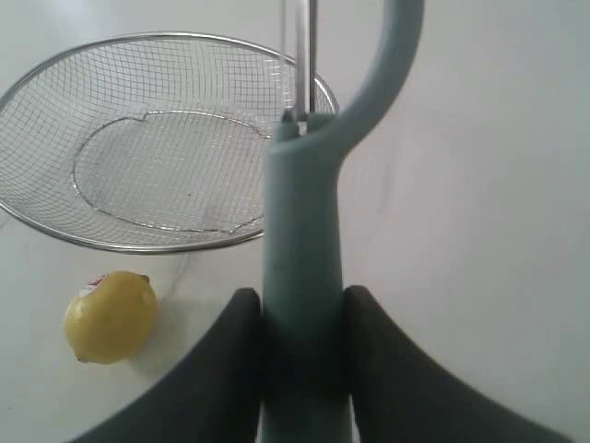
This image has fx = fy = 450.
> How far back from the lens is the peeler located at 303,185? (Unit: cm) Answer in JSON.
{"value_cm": 10.2}
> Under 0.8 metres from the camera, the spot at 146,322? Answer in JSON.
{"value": true}
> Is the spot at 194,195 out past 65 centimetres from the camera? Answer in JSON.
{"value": false}
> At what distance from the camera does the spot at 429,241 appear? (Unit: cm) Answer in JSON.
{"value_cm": 36.0}
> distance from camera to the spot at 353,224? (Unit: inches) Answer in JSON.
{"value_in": 14.8}
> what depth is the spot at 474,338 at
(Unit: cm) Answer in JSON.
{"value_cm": 31.8}
